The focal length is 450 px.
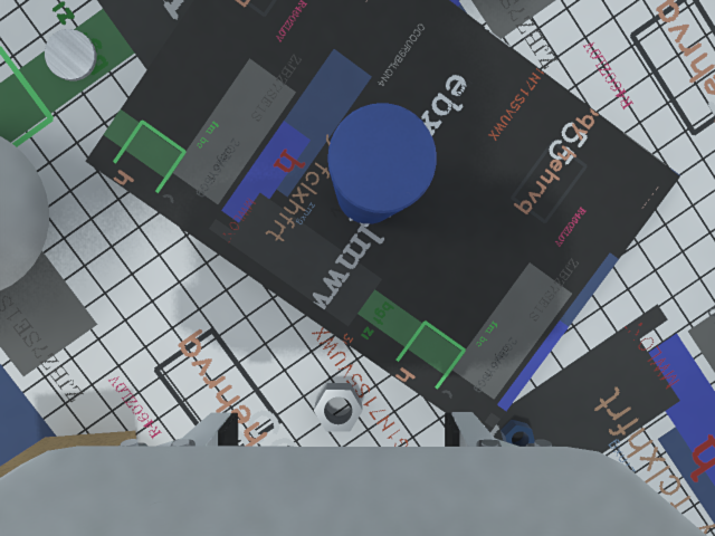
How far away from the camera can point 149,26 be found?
0.662 feet

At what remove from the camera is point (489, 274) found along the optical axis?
0.20 metres

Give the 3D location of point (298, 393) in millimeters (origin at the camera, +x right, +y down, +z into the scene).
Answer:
(-28, 60, 214)

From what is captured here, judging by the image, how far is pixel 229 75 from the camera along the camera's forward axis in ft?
0.62

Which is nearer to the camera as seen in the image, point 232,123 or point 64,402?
point 232,123

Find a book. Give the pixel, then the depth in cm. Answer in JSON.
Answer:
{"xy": [430, 265], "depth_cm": 19.7}

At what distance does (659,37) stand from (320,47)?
155mm

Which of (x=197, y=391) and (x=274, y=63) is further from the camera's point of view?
(x=197, y=391)

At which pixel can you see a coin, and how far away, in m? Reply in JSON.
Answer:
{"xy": [70, 55], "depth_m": 0.200}

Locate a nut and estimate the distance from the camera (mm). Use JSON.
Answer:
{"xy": [337, 420], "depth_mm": 209}

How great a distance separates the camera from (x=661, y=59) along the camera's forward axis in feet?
0.68

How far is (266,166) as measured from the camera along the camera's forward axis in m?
0.19

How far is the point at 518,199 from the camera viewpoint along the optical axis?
19.6cm

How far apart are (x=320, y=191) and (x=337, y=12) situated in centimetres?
7.5

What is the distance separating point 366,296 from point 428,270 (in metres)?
0.03

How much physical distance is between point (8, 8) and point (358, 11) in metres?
0.16

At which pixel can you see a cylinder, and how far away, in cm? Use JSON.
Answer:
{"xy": [380, 161], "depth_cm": 11.2}

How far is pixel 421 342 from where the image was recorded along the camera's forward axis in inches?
7.84

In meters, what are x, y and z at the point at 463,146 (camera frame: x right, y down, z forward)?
(0.045, -0.052, 0.194)

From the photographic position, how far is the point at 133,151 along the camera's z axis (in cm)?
19.1
